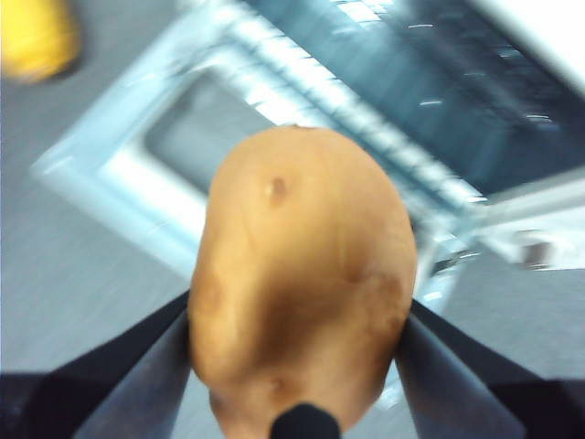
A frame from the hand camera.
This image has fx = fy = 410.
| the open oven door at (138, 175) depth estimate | 283 millimeters. |
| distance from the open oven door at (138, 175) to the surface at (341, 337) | 233 millimeters. |
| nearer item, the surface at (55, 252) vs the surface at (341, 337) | The surface at (341, 337). |
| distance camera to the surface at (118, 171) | 282 millimeters. |
